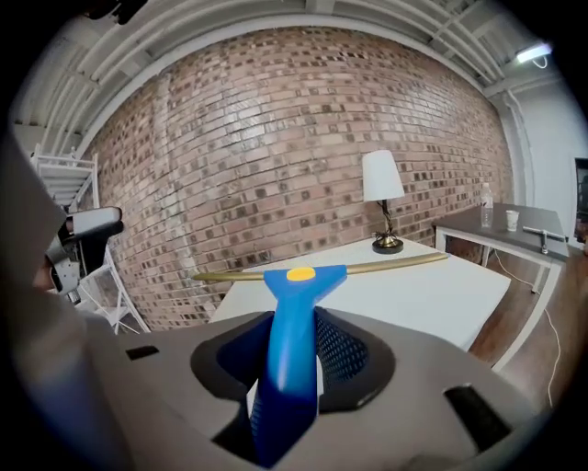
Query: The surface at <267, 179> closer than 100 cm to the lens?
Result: yep
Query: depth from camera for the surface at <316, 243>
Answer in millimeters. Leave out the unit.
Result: 703
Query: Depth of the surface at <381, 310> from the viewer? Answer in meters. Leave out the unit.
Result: 0.26
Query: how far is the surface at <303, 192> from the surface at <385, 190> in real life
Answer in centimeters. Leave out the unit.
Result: 36
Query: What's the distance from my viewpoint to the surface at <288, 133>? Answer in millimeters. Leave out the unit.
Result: 587
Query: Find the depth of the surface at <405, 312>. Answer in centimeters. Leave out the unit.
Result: 23
